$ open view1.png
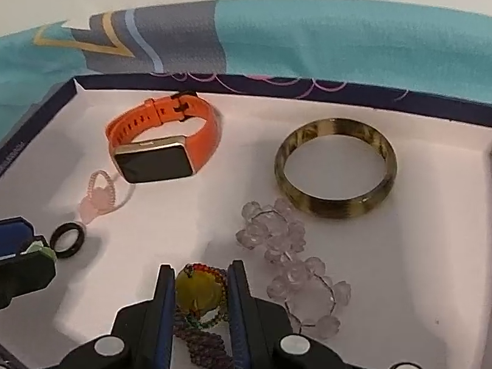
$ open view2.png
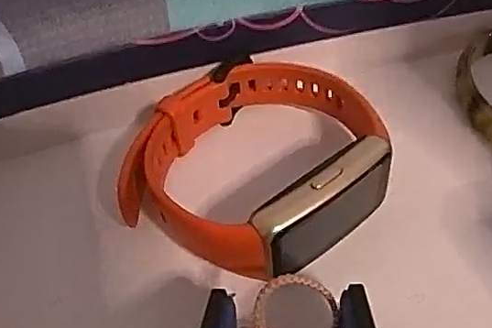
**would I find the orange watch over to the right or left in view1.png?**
Left.

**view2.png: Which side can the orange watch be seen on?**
Right.

